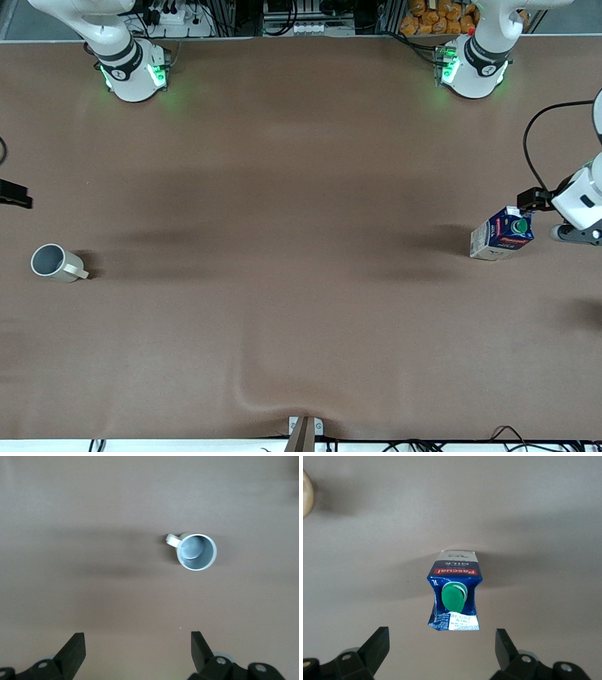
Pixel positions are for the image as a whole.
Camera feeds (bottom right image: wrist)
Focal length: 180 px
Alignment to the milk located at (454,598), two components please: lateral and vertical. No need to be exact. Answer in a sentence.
To point right at the milk located at (454,598), I need to shift 0 inches to the right and 1 inch up.
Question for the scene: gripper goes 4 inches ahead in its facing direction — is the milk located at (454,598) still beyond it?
No.
